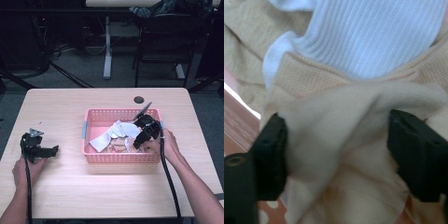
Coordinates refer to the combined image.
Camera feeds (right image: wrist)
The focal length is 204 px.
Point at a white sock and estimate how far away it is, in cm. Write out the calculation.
Location: (378, 32)
Opposite edges: (272, 44), (431, 44)
Span in the image = 431 − 272 = 159 px
Real span ≈ 8.7 cm
Distance = focal length × real span / span in the image = 204 × 8.7 / 159 = 11.2 cm
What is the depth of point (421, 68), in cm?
10.8
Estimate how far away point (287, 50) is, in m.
0.106
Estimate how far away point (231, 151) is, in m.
0.137
